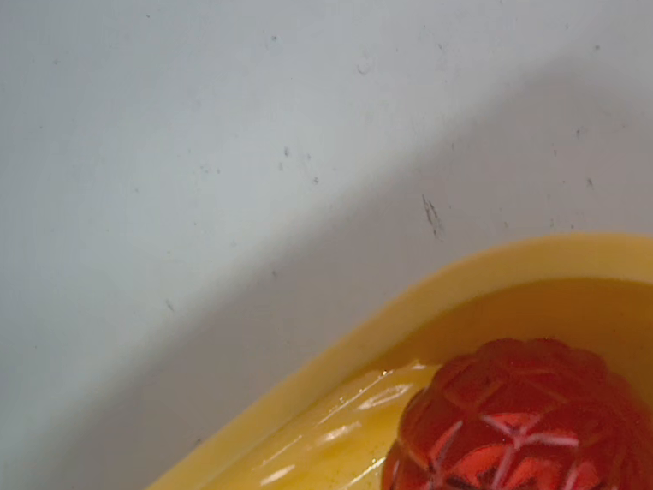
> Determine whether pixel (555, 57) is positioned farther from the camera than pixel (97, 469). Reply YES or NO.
NO
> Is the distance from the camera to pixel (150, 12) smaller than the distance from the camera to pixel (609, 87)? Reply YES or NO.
NO
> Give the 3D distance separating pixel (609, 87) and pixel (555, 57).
15 mm
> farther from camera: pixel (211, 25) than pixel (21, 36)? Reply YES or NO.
NO
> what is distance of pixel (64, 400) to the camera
199 mm
